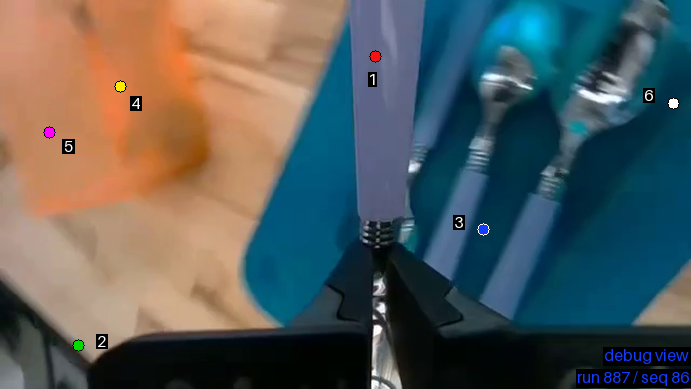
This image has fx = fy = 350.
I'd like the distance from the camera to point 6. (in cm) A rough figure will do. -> 14 centimetres
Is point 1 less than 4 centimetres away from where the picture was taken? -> no
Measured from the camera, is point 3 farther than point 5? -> no
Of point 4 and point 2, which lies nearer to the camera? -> point 4
